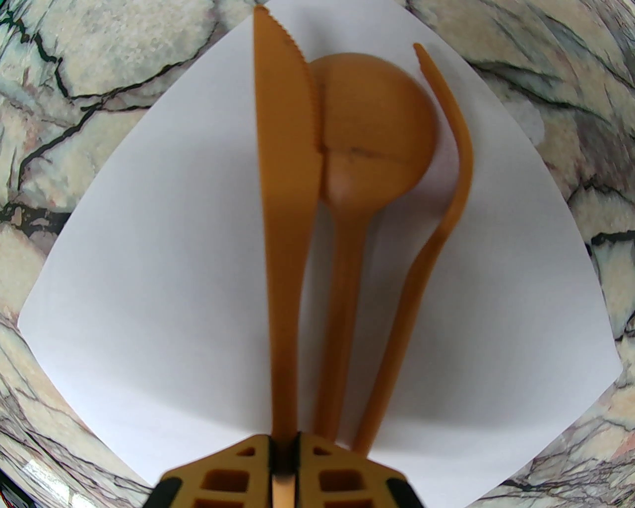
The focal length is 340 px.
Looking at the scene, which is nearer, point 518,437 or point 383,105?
point 383,105

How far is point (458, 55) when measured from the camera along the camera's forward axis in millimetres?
74

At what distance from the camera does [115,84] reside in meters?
0.091

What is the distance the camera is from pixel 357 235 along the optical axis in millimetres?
77

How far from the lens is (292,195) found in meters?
0.069

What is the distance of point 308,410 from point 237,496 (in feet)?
0.152

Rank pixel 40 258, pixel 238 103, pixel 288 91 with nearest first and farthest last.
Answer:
1. pixel 288 91
2. pixel 238 103
3. pixel 40 258

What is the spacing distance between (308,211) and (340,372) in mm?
46

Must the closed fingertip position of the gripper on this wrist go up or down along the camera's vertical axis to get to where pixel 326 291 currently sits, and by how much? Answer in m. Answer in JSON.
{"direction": "up", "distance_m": 0.039}

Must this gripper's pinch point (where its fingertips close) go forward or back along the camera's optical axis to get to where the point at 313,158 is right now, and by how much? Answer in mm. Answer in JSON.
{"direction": "back", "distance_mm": 23}

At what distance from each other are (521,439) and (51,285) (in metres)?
0.199

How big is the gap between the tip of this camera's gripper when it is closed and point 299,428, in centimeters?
1.2

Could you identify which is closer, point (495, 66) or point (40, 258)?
point (495, 66)

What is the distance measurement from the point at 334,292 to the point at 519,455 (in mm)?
114

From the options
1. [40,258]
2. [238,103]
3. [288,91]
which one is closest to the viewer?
[288,91]

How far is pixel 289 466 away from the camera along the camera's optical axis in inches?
3.24

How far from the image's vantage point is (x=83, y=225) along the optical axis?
0.100 m

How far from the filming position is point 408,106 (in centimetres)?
6.9

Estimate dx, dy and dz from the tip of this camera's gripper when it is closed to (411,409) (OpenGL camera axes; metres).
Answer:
(0.038, 0.000, -0.004)

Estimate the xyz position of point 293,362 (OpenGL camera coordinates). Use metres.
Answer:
(0.002, -0.025, -0.077)

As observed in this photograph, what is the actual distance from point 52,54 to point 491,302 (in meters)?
0.192

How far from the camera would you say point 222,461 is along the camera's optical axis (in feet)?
0.221

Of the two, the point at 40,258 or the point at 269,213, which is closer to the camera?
the point at 269,213

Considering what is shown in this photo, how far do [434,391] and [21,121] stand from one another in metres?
0.194

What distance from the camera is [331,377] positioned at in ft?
0.289

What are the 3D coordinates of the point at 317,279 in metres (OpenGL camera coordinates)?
(0.008, -0.006, -0.090)

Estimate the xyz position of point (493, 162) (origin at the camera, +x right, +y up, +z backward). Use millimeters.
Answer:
(60, 27, -79)
